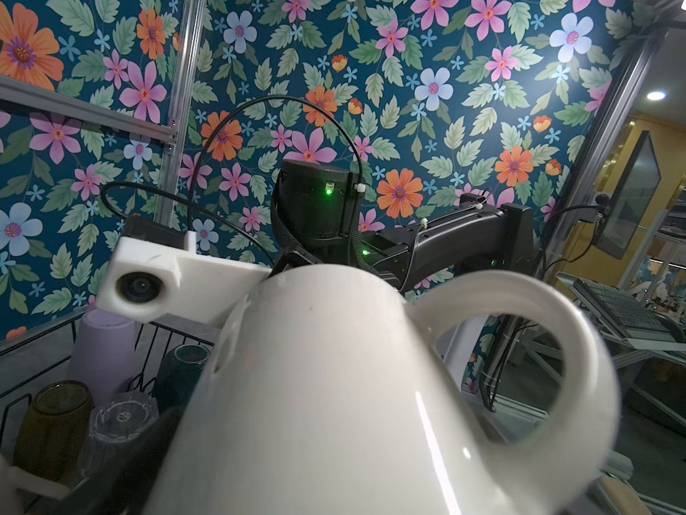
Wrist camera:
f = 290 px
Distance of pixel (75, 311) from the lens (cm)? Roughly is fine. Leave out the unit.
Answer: 63
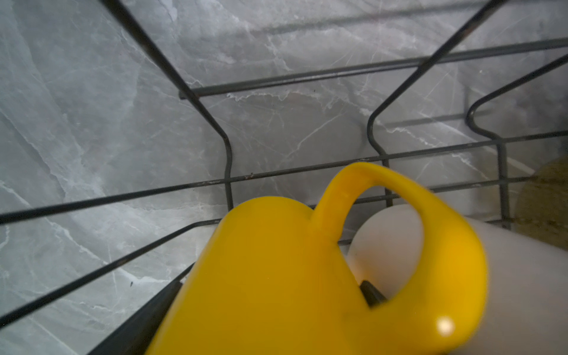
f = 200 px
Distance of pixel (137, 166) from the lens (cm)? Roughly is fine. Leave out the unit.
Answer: 15
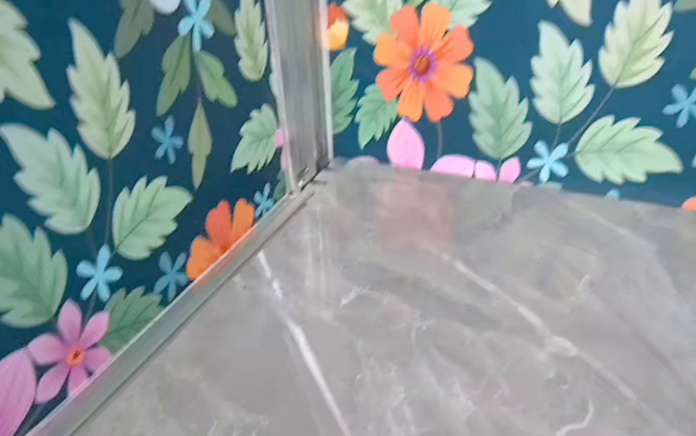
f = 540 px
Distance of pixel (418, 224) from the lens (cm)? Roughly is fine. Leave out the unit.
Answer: 40
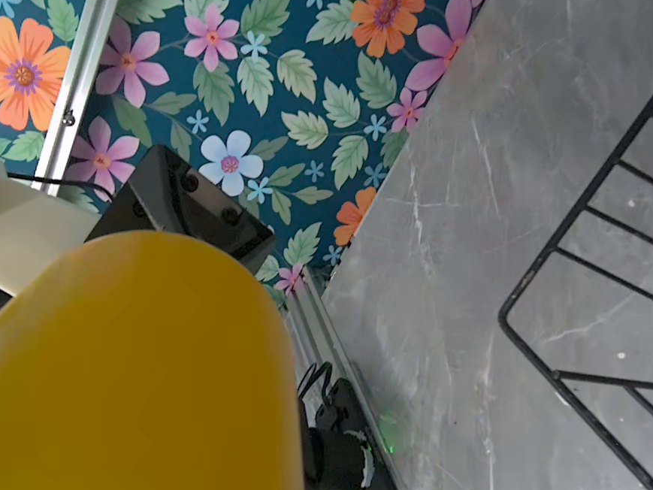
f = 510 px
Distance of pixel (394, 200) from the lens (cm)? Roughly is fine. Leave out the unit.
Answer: 64
